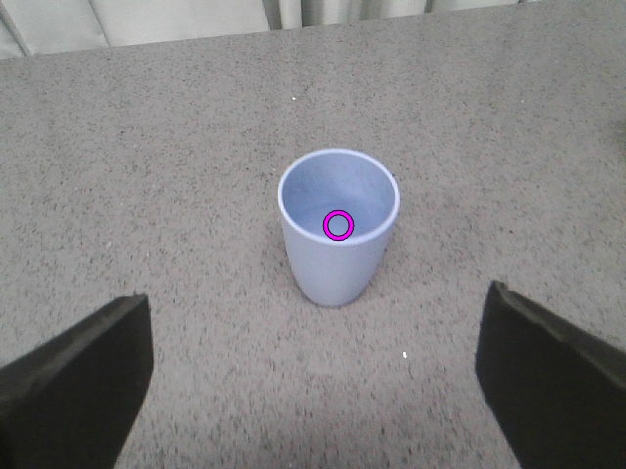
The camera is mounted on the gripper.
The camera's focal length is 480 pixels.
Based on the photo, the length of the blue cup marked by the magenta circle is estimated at 11.3 centimeters.
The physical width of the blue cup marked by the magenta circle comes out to 7.2 centimeters.
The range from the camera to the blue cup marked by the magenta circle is 37.5 centimeters.
